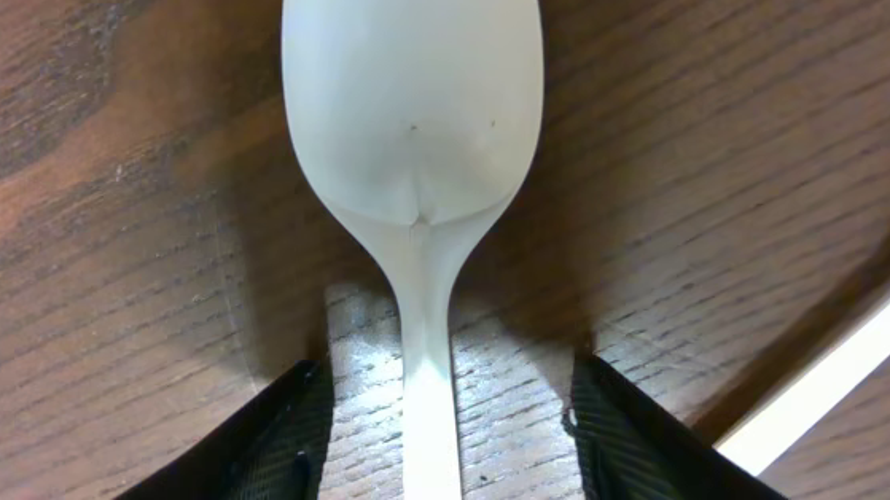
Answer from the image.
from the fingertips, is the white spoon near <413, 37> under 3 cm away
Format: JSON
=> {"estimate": false}
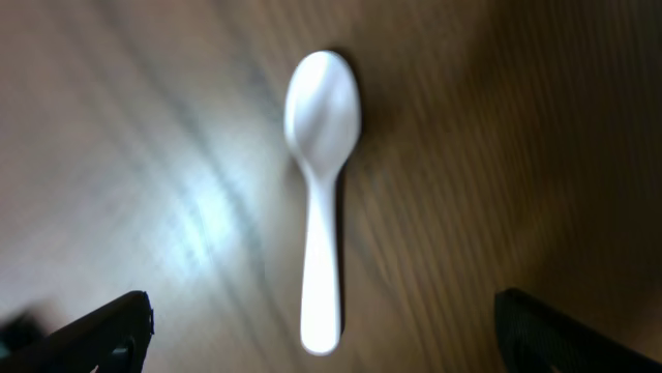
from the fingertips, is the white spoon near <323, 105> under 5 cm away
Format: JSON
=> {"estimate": false}
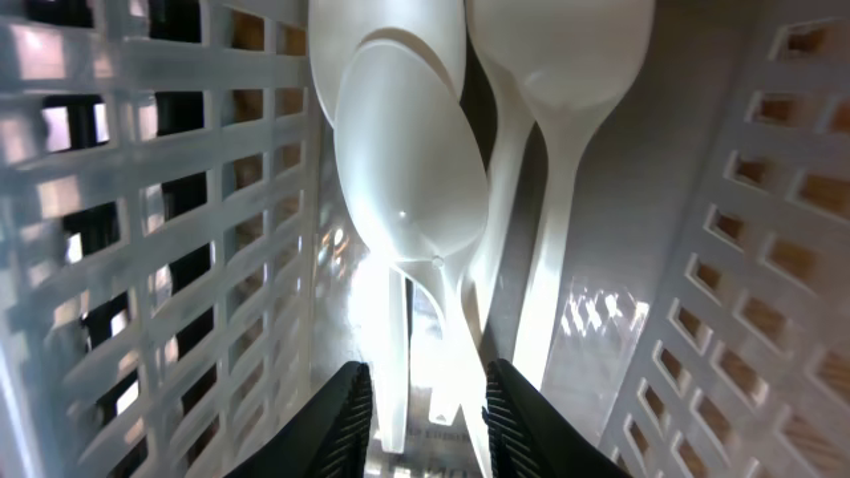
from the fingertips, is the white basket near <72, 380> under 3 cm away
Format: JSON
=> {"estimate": false}
